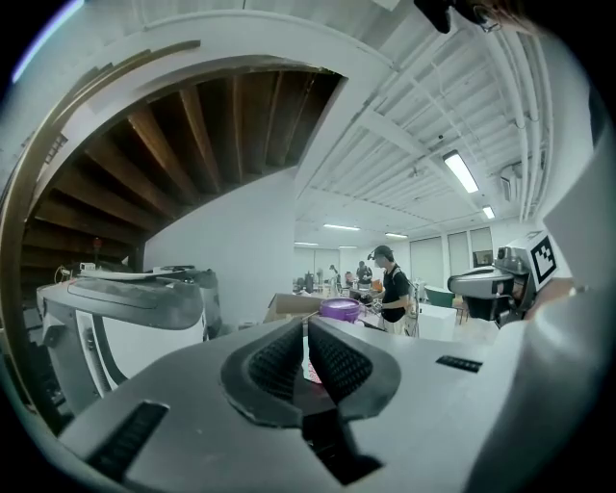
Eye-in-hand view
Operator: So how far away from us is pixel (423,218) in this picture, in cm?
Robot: Somewhere near 356.0 cm.
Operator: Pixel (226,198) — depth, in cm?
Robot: Approximately 146.6 cm.
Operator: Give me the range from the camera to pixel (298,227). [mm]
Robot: Roughly 4468 mm from the viewpoint.
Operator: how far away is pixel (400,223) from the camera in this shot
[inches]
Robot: Roughly 163.1 in.
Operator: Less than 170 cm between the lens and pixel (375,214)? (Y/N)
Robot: N
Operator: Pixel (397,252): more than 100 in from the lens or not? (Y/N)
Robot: Y
